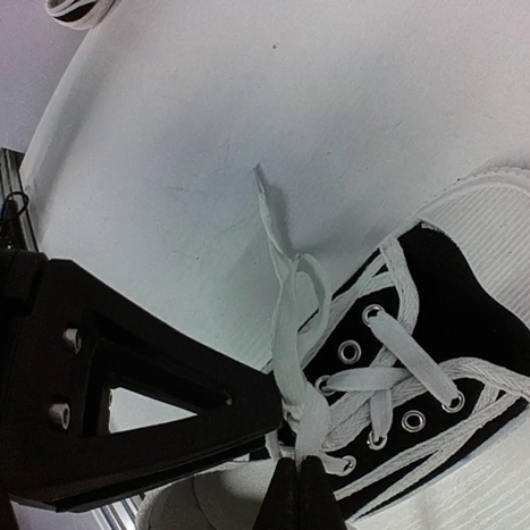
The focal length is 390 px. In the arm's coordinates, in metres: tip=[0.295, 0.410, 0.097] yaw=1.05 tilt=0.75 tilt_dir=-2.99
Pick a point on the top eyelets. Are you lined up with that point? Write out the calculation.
Top eyelets: at (350, 464)
Where the gripper would land, going straight down: (364, 429)
Error right in the picture: about -0.005 m
Error up in the picture: about -0.014 m
Picture right, in the arm's axes = (cos(yaw), sin(yaw)) = (cos(1.05), sin(1.05)) = (0.498, 0.867)
Picture up, in the arm's axes = (-sin(yaw), cos(yaw)) = (-0.867, 0.498)
Move = error right * picture right + error up * picture up = -0.005 * (0.498, 0.867) + (-0.014) * (-0.867, 0.498) = (0.010, -0.011) m
New position = tip + move = (0.295, 0.410) + (0.010, -0.011) = (0.305, 0.399) m
Length of the move = sqrt(0.010^2 + (-0.011)^2) = 0.015 m
Lined up (within 0.02 m)? 0.015 < 0.02, so yes
